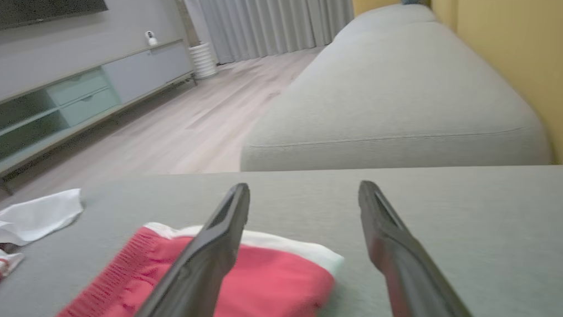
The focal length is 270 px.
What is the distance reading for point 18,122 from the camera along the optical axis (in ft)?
5.721

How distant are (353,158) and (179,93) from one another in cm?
287.3

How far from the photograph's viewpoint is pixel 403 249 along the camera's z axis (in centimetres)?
7.2

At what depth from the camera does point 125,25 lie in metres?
2.760

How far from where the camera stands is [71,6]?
222.4 centimetres

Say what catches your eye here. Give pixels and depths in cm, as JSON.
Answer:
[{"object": "yellow backrest", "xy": [554, 58], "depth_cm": 40.1}, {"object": "garment", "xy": [277, 285], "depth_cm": 15.6}]

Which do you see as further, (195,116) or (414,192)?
(195,116)

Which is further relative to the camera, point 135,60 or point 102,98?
point 135,60

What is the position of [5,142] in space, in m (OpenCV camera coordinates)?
(-1.656, -0.099, 1.685)

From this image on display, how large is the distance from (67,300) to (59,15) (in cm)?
270.0

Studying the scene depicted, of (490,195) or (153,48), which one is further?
(153,48)

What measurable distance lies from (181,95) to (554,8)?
2936 millimetres

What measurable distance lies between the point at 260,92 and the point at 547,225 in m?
2.177

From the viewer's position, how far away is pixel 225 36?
3896mm

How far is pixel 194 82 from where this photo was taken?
326.5cm

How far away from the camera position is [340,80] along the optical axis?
667 millimetres

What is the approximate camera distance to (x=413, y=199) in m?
0.246

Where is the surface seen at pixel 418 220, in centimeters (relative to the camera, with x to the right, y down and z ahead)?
(11.6, 5.2, 22.1)
